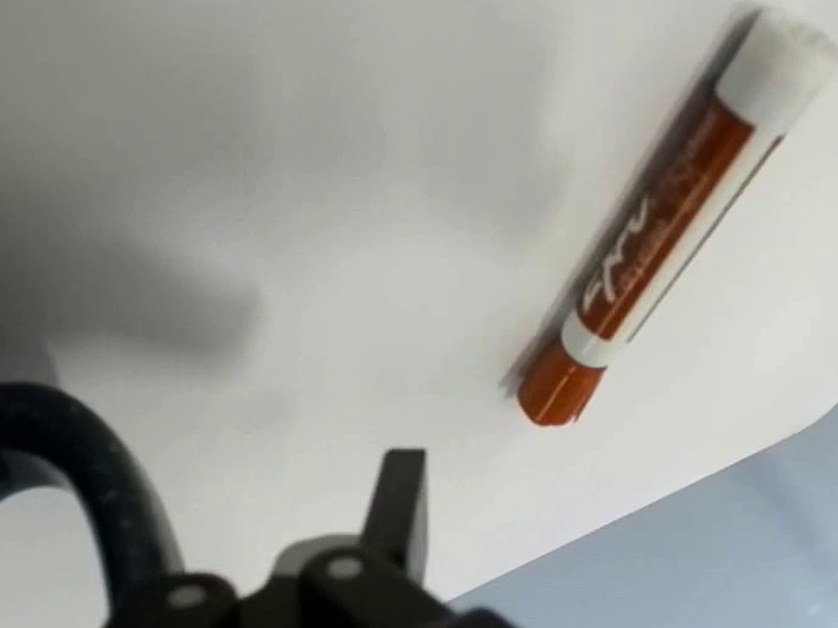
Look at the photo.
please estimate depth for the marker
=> 20.3 cm
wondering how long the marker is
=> 11.7 cm
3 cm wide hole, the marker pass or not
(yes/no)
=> yes
